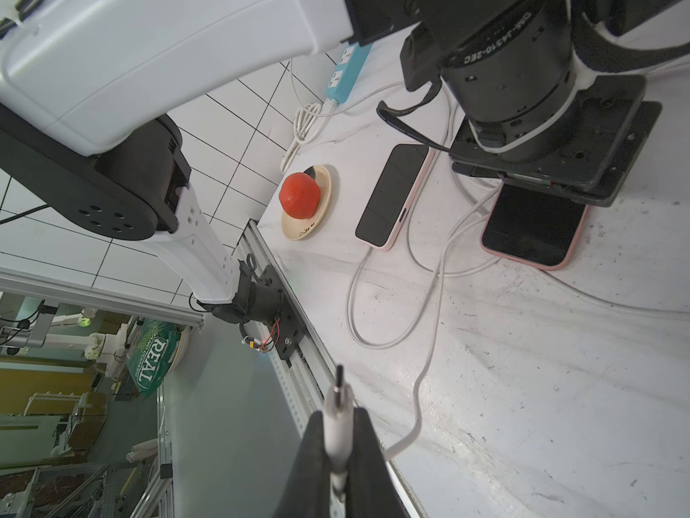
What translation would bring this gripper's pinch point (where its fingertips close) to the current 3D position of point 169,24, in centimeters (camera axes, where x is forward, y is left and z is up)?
(3.3, 7.7, 14.8)

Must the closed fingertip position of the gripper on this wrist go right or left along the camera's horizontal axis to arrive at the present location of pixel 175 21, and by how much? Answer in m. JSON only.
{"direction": "left", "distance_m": 0.074}

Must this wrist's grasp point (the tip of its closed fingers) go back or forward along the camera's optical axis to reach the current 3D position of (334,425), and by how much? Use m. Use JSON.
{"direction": "back", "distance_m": 0.022}

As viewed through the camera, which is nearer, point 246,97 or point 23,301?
point 246,97

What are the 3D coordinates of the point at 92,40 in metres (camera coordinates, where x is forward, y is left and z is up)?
(0.130, 0.116, 0.093)

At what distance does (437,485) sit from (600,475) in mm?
129

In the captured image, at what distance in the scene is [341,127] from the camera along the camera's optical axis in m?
0.596

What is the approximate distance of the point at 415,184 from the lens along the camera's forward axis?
0.402 metres

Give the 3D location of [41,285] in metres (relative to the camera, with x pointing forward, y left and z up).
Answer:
(0.567, 0.610, -0.050)

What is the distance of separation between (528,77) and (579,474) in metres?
0.255

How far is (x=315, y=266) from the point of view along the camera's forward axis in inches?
20.24

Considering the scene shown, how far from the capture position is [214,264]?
359mm

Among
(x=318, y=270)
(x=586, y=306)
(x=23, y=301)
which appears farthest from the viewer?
(x=23, y=301)

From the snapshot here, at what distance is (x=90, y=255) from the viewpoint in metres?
0.614

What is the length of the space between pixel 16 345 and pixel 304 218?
0.798 meters

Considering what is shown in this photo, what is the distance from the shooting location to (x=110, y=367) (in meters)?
1.188

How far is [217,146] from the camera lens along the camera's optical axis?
2.153ft

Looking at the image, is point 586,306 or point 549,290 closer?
point 586,306

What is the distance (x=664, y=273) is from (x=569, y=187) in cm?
9.9

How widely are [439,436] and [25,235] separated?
785mm

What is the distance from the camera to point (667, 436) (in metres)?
0.193

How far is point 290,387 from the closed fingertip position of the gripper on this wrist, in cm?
40.6

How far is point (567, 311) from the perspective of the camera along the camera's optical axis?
249 millimetres

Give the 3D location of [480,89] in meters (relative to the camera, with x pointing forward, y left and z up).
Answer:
(0.159, -0.073, 0.086)

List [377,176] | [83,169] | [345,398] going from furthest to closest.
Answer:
1. [377,176]
2. [83,169]
3. [345,398]

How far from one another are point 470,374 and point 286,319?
12.62 inches

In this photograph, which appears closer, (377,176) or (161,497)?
(377,176)
